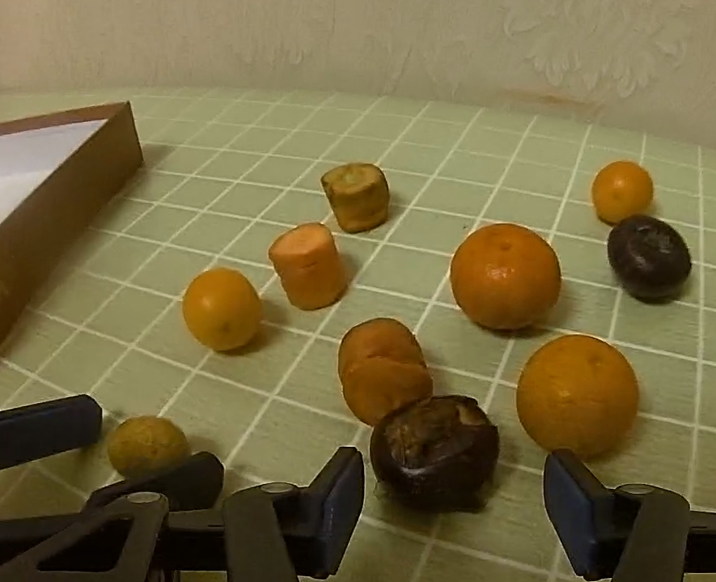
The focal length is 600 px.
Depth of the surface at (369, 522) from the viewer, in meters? I'd say 0.182 m.
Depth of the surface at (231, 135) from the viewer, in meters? I'd say 0.426 m.
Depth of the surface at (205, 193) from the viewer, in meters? I'd say 0.364 m.
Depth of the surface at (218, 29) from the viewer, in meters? I'd say 0.513 m.
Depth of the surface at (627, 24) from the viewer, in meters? I'd say 0.361 m.
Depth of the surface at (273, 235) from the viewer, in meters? I'd say 0.317 m.
